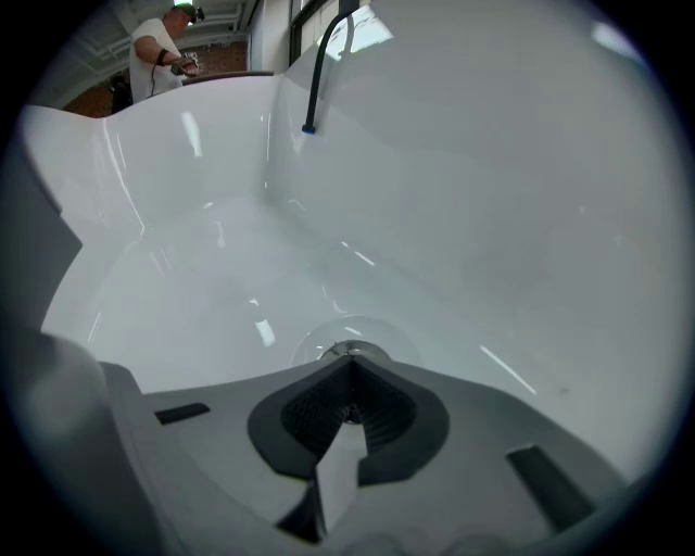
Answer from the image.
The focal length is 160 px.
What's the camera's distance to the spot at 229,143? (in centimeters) about 34.0cm
